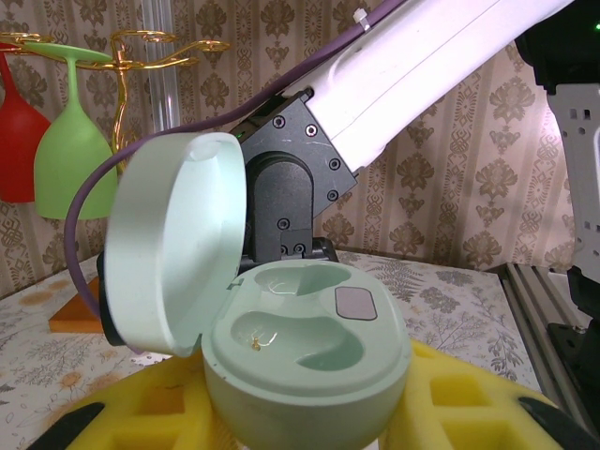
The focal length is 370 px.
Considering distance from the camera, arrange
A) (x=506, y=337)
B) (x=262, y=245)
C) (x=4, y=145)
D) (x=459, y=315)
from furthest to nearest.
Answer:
1. (x=459, y=315)
2. (x=506, y=337)
3. (x=4, y=145)
4. (x=262, y=245)

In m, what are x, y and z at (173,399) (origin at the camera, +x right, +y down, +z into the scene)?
(-0.025, 0.034, 0.070)

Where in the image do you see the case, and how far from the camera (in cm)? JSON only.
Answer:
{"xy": [309, 360], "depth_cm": 7.4}

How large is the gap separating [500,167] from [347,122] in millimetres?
553

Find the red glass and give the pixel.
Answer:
(14, 127)

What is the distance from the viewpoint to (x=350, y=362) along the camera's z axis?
7.1cm

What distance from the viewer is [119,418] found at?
62 mm

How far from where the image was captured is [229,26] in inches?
28.18

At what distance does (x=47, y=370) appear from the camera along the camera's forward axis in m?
0.393

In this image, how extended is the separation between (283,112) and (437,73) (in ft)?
0.301

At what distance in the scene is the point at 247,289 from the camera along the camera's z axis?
8.9cm

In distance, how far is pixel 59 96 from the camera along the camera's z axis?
1.920ft

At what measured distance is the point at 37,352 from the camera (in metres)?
0.422

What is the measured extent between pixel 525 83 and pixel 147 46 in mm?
714

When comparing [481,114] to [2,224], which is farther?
[481,114]

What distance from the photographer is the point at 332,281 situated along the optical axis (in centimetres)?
9.8

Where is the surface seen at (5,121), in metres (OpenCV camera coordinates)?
(-0.327, -0.114, 0.396)

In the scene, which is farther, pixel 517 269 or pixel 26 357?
pixel 517 269

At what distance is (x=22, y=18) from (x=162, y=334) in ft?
2.189
